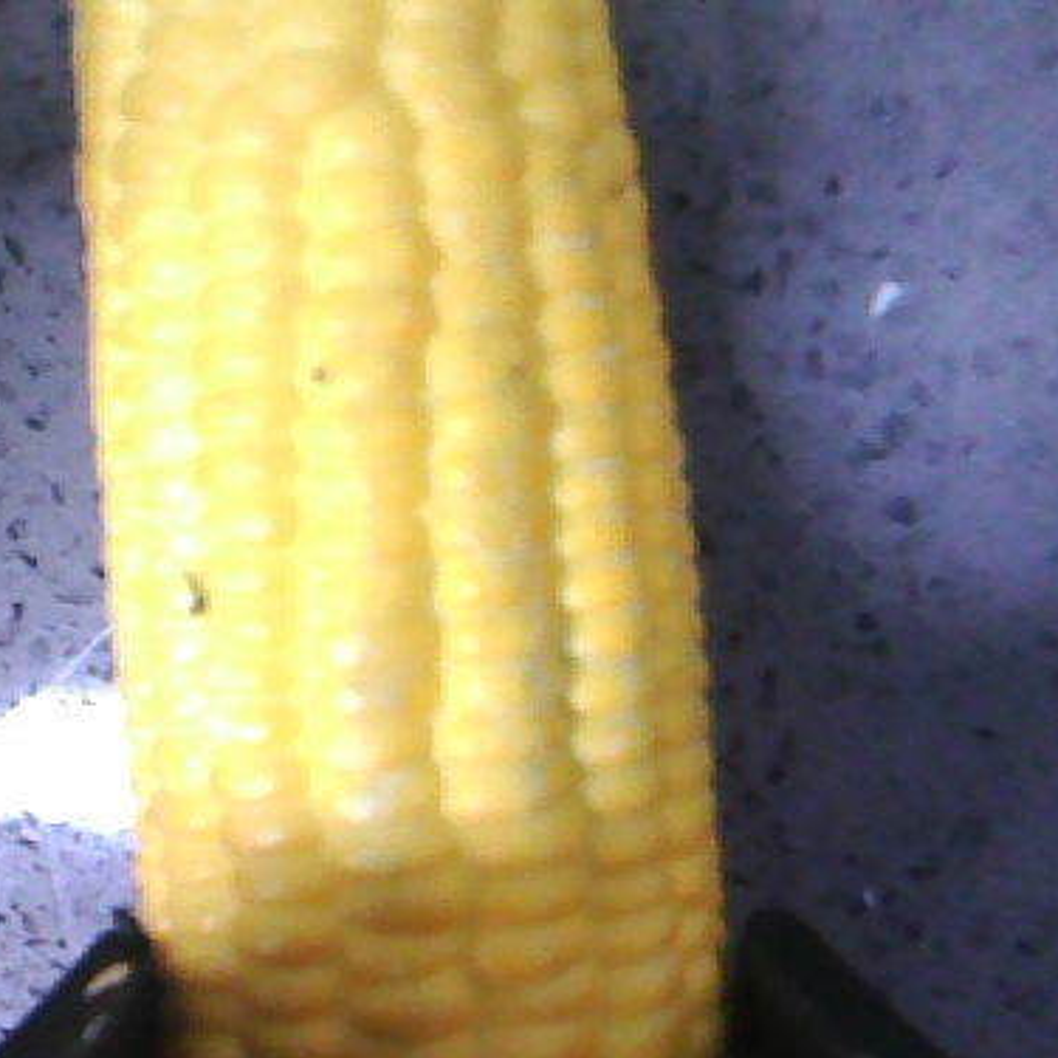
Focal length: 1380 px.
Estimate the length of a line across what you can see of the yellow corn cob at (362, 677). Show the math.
True size ≈ 4.5 cm
Edges: (129, 697), (700, 649)
Apparent size = sqrt((700 - 129)^2 + (697 - 649)^2) = 573 px
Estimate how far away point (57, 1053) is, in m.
0.093
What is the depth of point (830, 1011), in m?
0.096
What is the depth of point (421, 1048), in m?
0.098
